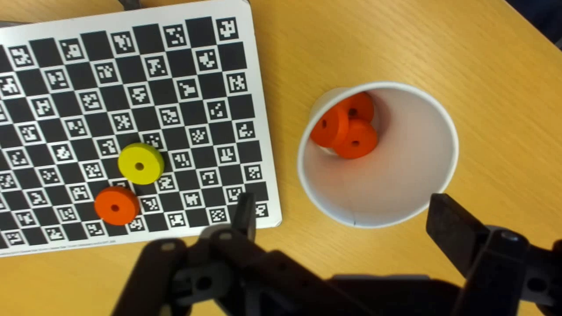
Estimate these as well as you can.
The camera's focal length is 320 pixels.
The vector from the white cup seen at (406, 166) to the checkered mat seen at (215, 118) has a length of 6.0 in.
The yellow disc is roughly 1.5 in across.
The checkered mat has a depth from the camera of 10.5 in.
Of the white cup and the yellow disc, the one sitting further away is the yellow disc.
